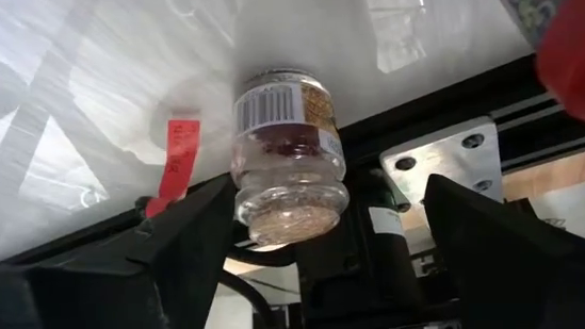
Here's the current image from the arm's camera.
<question>Would the red tag seen at (177, 159) appear on the right or left if this photo were shown unmirrored?</question>
<answer>left</answer>
<question>Suppose a robot must pull the red tag seen at (177, 159), not push it, so it ends up further off-centre in the image. Which side of the red tag seen at (177, 159) should the gripper hold, right or left?</question>
<answer>left</answer>
